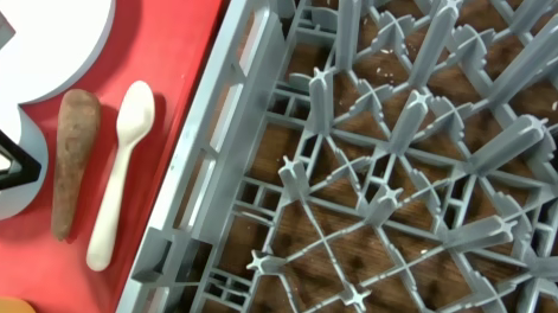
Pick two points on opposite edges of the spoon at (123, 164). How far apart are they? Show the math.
Physical span ~ 15.9 cm
Endpoints: (97, 271), (144, 84)
Span in the image = sqrt((144 - 97)**2 + (271 - 84)**2) = 193 px
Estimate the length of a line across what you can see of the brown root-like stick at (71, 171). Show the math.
Physical span ~ 12.5 cm
Endpoints: (62, 240), (83, 90)
Span in the image = sqrt((83 - 62)**2 + (240 - 90)**2) = 151 px
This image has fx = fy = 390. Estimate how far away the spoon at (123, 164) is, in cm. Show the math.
Distance from the camera = focal length * physical span / span in the image = 390 * 15.9 / 193 = 32.1 cm
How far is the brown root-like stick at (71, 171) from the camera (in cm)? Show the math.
Distance from the camera = focal length * physical span / span in the image = 390 * 12.5 / 151 = 32.3 cm
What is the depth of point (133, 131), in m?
0.319
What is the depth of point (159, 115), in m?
0.322
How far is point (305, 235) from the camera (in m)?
0.280
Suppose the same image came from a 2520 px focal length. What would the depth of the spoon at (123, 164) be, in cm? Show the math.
Distance from the camera = focal length * physical span / span in the image = 2520 * 15.9 / 193 = 207.6 cm
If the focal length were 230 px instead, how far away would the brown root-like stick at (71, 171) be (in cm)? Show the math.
Distance from the camera = focal length * physical span / span in the image = 230 * 12.5 / 151 = 19.0 cm
